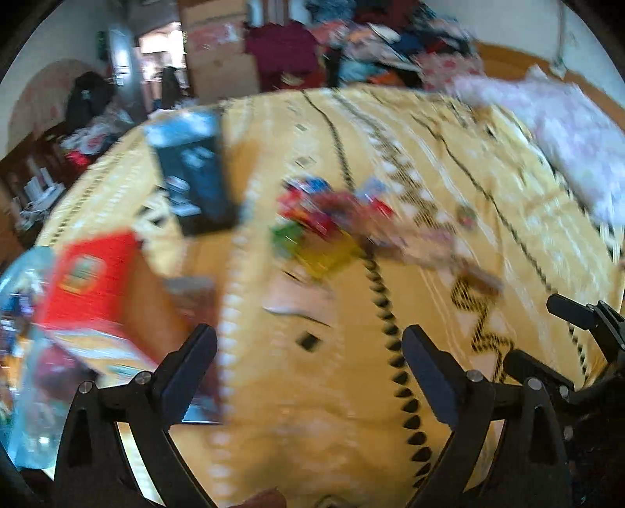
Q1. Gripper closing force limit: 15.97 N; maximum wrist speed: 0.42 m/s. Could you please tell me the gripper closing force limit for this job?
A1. 15.97 N

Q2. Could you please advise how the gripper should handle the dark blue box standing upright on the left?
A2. Grip its sides gently, keeping it upright.

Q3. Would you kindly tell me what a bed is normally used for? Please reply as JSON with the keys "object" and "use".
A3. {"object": "bed", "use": "sleeping or resting"}

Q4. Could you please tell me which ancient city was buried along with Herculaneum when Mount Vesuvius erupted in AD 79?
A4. Pompeii

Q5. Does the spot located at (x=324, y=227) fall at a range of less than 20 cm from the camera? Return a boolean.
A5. False

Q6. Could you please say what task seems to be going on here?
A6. Possibly picking up or sorting small items

